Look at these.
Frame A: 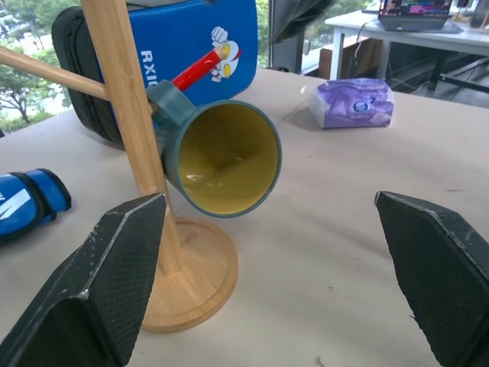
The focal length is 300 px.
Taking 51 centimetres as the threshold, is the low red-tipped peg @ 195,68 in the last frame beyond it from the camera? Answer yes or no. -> No
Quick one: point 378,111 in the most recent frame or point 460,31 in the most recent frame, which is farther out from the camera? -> Point 460,31 in the most recent frame
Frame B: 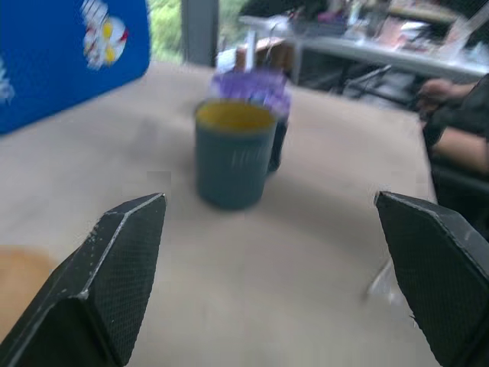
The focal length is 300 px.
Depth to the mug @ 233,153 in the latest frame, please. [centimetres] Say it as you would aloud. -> Twenty-five centimetres
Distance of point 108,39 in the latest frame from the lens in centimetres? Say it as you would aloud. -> Forty-five centimetres
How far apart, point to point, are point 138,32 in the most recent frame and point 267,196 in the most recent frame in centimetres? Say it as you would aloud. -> Thirty-eight centimetres
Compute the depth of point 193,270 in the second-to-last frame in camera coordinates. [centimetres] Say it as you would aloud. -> Twenty-seven centimetres
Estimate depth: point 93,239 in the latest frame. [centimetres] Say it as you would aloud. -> Seven centimetres
